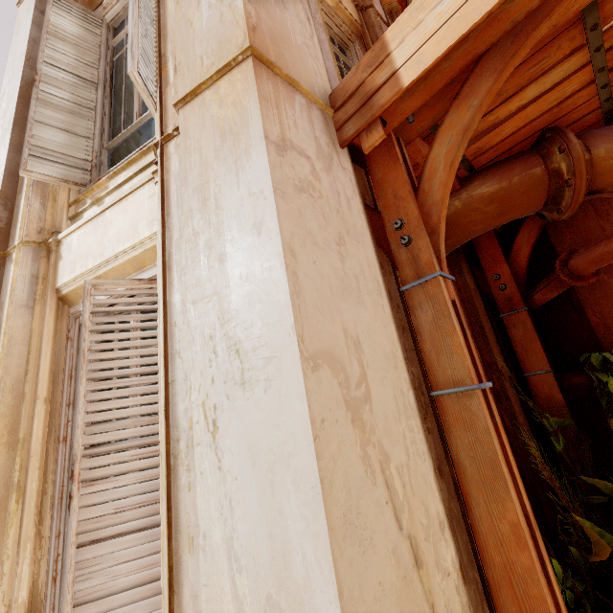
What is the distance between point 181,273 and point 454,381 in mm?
1452

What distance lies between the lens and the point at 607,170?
2254 millimetres

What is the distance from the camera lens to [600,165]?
2.25 meters

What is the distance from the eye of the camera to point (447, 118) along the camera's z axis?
1.69 metres

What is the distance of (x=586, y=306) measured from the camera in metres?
2.63

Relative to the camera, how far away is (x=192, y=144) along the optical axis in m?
1.57

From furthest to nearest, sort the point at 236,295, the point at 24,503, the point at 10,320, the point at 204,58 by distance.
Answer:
1. the point at 10,320
2. the point at 24,503
3. the point at 204,58
4. the point at 236,295

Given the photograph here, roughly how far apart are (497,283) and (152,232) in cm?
310

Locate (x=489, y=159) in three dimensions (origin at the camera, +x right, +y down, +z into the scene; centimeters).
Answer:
(158, -127, 264)

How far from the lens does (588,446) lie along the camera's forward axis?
246 cm

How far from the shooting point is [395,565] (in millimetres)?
990

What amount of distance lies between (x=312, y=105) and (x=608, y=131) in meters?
2.26

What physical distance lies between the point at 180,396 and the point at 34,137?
3041 millimetres

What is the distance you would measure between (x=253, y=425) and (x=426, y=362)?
38.6 inches

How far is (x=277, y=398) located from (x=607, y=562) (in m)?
2.96

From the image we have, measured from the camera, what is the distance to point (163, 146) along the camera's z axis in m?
1.88

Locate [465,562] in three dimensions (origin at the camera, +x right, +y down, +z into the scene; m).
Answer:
(0.75, 1.20, 1.44)

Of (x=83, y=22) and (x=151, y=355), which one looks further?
(x=83, y=22)

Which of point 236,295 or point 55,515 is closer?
point 236,295

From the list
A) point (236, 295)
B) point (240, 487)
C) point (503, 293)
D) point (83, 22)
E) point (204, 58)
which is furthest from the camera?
point (83, 22)

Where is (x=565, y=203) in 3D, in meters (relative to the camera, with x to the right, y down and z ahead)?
(2.00, -0.79, 2.36)

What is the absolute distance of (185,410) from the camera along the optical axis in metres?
1.34

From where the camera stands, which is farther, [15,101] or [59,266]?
[15,101]
